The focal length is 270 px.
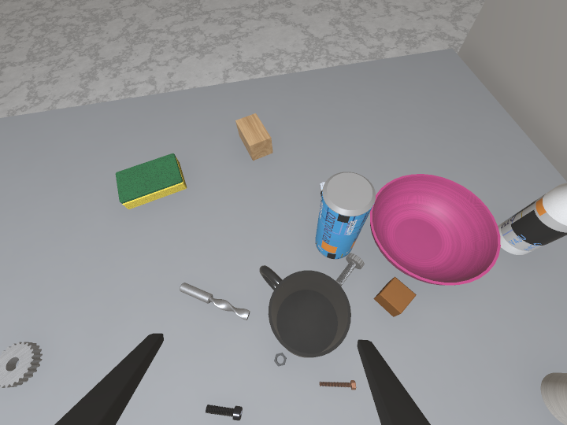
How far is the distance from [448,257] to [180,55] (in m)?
2.19

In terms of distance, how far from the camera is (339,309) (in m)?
0.31

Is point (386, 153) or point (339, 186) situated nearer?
point (339, 186)

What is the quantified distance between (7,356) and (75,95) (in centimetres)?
201.3

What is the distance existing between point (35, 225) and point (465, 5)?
2935 mm

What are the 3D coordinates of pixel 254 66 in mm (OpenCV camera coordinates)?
(-196, -997, 1821)

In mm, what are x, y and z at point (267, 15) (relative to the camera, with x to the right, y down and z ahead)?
(-130, -1584, 2142)

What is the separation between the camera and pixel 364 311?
33.6cm

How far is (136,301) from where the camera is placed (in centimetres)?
35.5

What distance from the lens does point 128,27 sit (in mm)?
2147

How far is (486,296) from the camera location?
0.34 meters

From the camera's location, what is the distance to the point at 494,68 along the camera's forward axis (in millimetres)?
535

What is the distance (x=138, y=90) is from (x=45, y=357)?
1850 millimetres

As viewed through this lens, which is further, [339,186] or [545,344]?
[545,344]

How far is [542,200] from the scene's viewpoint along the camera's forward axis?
0.998 ft

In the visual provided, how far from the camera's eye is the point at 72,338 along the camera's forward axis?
13.24 inches

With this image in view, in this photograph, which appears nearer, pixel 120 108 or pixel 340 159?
pixel 340 159
